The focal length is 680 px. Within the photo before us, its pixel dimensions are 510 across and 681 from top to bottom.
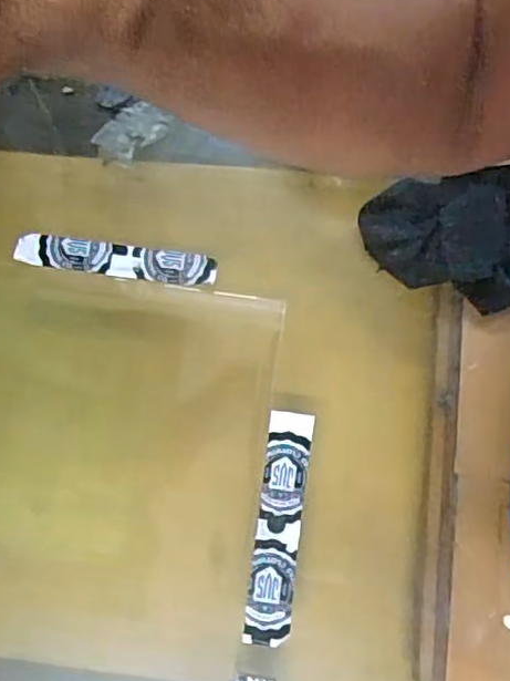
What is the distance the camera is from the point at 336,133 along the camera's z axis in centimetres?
28.3

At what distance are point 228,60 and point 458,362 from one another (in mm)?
351

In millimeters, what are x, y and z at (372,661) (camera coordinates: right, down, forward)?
(85, 232, 494)

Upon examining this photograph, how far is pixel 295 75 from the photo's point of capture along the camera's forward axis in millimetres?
247

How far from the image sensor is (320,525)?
1.720 feet

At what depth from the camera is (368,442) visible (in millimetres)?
542

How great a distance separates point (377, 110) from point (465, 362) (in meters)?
0.275

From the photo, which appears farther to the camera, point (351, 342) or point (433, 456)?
point (351, 342)

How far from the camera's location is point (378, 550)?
0.520 m

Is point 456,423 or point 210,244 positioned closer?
point 456,423

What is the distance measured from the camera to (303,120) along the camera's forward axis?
10.52 inches

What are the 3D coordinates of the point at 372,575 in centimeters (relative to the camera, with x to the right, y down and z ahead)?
(8.8, 17.6, 51.5)

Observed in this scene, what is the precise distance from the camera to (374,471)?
536mm

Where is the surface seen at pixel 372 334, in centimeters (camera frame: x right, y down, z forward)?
(9.5, -0.4, 56.4)

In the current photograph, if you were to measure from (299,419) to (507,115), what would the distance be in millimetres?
254

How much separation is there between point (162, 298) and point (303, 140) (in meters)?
0.286

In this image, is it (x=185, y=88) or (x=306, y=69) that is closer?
(x=185, y=88)

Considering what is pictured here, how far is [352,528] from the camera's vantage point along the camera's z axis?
52.5 cm

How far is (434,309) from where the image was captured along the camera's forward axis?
54.6cm

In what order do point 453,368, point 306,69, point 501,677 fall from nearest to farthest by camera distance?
point 306,69
point 501,677
point 453,368

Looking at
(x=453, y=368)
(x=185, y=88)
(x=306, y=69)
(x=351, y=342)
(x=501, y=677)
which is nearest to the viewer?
(x=185, y=88)

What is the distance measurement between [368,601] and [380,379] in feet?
0.556

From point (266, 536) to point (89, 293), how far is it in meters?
0.241
